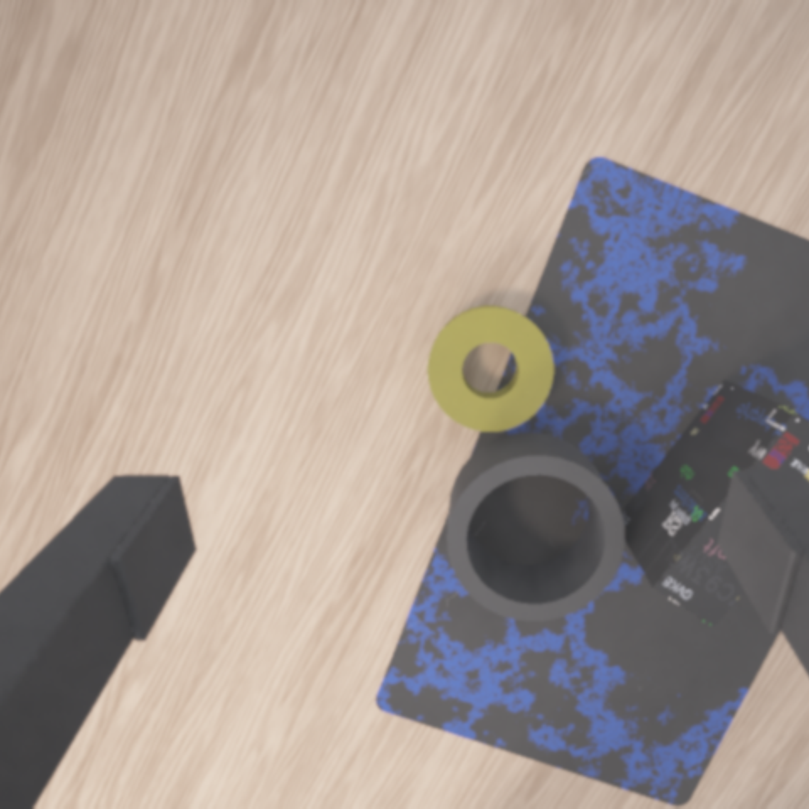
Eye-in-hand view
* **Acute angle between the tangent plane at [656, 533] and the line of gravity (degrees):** 0 degrees
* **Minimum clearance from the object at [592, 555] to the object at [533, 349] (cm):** 0.9 cm
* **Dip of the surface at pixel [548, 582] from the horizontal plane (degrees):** 90 degrees
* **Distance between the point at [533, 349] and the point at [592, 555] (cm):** 12.3 cm
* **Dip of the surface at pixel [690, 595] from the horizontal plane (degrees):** 0 degrees
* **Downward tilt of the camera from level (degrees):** 76 degrees
